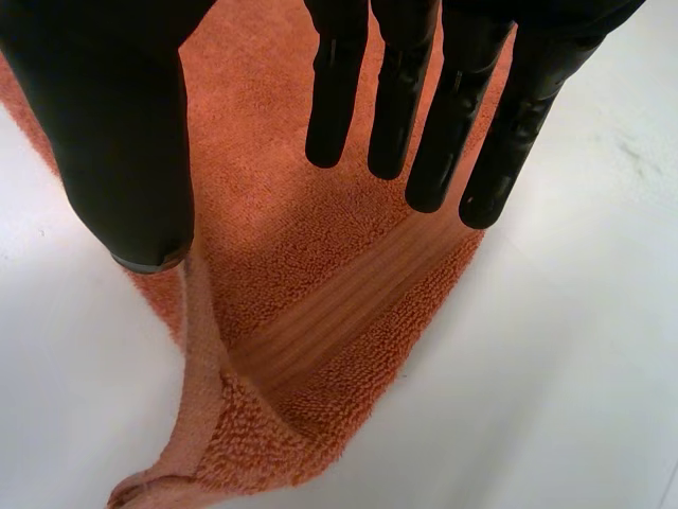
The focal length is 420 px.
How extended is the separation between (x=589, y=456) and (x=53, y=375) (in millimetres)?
219

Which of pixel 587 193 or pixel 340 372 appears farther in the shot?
pixel 587 193

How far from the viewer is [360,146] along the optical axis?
0.748 feet

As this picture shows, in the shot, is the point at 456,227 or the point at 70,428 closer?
the point at 70,428

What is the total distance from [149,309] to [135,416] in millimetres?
39

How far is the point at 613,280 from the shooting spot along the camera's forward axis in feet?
0.786

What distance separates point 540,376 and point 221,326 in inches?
5.81

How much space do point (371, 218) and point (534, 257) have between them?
0.098m

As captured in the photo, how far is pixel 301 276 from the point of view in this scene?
0.185m

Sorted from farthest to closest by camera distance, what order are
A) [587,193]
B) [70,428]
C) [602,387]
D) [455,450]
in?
[587,193] > [602,387] > [455,450] > [70,428]

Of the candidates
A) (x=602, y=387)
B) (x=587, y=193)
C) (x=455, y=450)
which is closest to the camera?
(x=455, y=450)

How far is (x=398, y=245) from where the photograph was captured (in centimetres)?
20.5

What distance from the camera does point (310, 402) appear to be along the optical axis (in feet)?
0.519

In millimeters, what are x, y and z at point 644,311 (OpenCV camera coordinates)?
(176, 34, 234)

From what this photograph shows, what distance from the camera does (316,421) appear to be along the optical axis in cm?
15.4

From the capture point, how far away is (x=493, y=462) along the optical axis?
169mm

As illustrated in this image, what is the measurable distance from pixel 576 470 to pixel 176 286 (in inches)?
7.32

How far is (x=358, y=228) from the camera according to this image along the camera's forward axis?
0.205 metres

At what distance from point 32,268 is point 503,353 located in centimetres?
20.4

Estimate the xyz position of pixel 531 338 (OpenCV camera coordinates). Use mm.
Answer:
(96, 43, 204)

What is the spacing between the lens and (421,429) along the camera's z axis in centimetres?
16.8

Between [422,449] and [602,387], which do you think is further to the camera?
[602,387]

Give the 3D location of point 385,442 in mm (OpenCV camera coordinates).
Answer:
(19, 75, 162)
